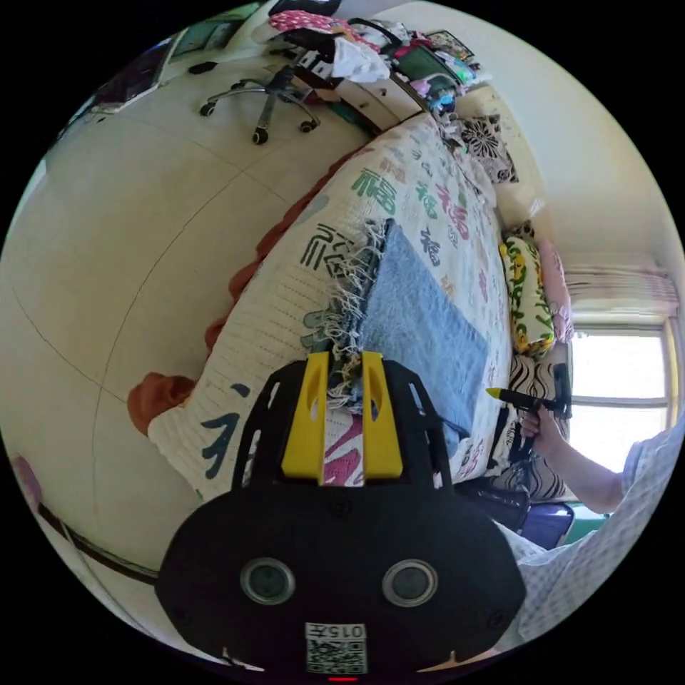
Prompt: What depth would a depth sensor at the camera report for the point at <410, 467>?
(A) 2.9 cm
(B) 1.4 cm
(C) 12.5 cm
(D) 6.0 cm
Response: (D)

Prompt: How far from the camera would you say the point at <454, 202> is?
(A) 21.0 cm
(B) 32.3 cm
(C) 49.8 cm
Response: (C)

Prompt: Which one's further back, the point at <469, 448> or the point at <402, 174>?
(A) the point at <402, 174>
(B) the point at <469, 448>
Response: (B)

Prompt: Estimate the distance between the camera and the point at <440, 257>.
(A) 67.0 cm
(B) 122.2 cm
(C) 222.8 cm
(D) 36.7 cm
Response: (D)

Prompt: distance camera the point at <375, 449>
(A) 6.8 cm
(B) 1.6 cm
(C) 3.3 cm
Response: (A)

Prompt: Could you tell me how far apart the point at <402, 174> and the point at <440, 257> really are?
(A) 11.3 cm
(B) 20.3 cm
Response: (B)

Prompt: distance between the point at <432, 186> and the point at <410, 467>?
(A) 35.7 cm
(B) 62.7 cm
Response: (B)

Prompt: Distance between the point at <375, 449> and the point at <454, 202> please
(A) 76.3 cm
(B) 37.4 cm
(C) 155.6 cm
(D) 18.3 cm
Response: (A)

